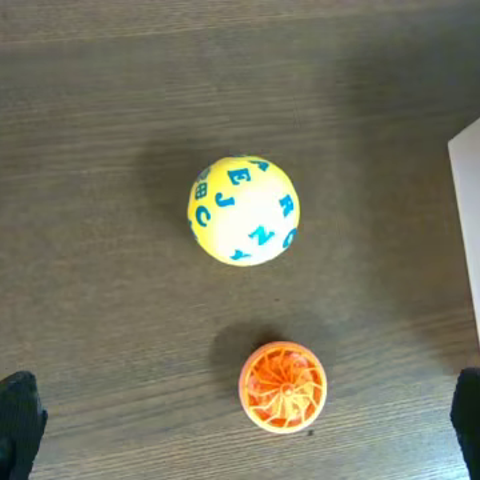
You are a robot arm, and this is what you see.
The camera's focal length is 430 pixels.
Relative to the TCP, is the orange ribbed disc toy off to the right?
Options: No | Yes
Answer: Yes
Is the lettered yellow ball on the gripper's line, within 2.7 cm?
Options: Yes | No
Answer: Yes
How far is the lettered yellow ball beyond where the jaws currently end, along the gripper axis?
Options: 46 cm | 15 cm | 8 cm | 26 cm
Answer: 15 cm
